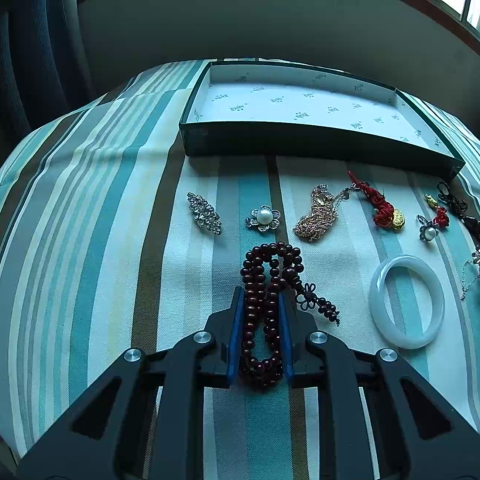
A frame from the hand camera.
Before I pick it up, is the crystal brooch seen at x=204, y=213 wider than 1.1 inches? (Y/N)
N.
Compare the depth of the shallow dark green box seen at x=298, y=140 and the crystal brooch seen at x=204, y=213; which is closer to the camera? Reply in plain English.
The crystal brooch is the nearer one.
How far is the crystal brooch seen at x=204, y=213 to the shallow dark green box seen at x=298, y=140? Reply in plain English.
It comes to 4.0 inches.
